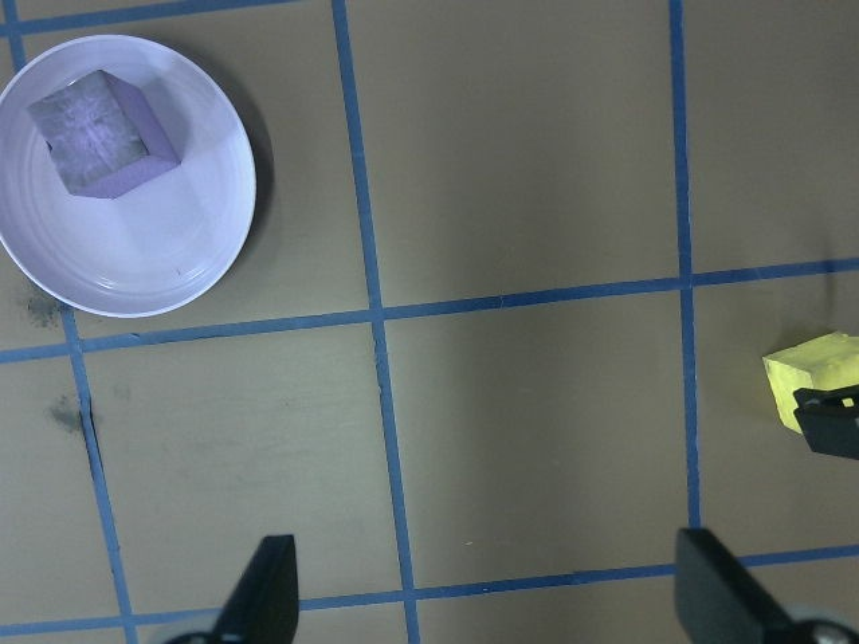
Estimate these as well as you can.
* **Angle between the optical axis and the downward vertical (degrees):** 9
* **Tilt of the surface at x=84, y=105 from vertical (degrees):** 88
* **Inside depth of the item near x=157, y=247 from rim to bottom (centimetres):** 2
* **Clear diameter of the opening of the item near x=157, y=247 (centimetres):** 19
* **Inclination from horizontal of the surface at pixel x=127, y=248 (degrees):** 2
